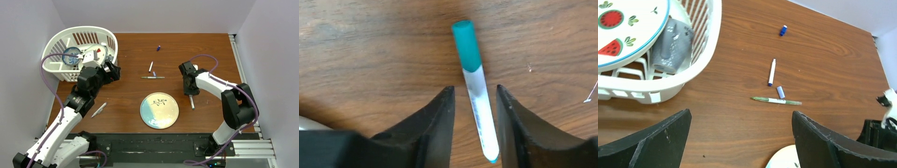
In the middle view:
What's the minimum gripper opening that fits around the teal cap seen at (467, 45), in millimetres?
13 mm
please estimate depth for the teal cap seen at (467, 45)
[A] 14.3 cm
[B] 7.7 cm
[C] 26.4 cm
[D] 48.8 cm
[A] 14.3 cm
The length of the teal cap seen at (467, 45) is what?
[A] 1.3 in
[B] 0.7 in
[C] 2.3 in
[A] 1.3 in
